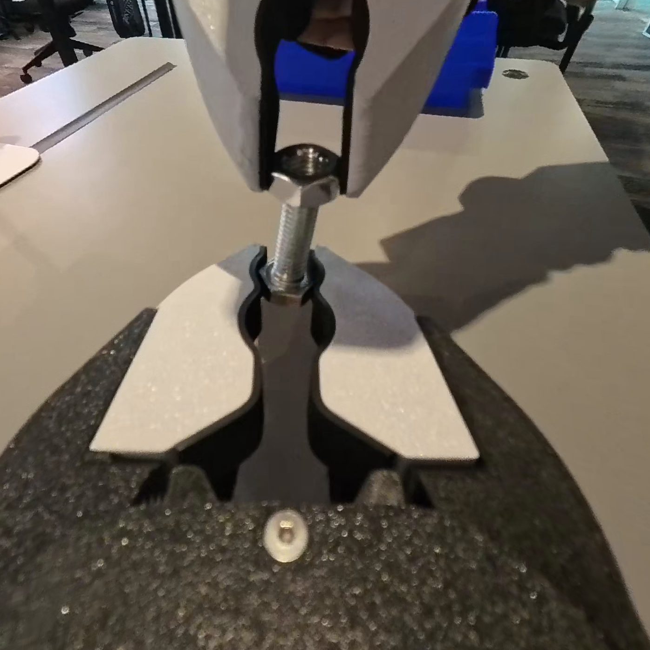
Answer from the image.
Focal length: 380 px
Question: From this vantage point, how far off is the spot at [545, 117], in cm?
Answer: From where the picture was taken, the spot at [545, 117] is about 44.1 centimetres away.

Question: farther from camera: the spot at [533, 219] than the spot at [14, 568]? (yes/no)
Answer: Yes.

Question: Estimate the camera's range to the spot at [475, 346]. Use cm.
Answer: The depth of the spot at [475, 346] is 24.0 centimetres.

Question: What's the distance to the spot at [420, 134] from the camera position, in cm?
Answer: The z-distance from the camera to the spot at [420, 134] is 40.8 centimetres.

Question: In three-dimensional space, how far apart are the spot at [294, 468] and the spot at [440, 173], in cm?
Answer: The real-world distance between the spot at [294, 468] and the spot at [440, 173] is approximately 30.2 centimetres.

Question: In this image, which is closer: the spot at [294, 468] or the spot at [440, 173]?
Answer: Of the two, the spot at [294, 468] and the spot at [440, 173], the one nearest the camera is the spot at [294, 468].

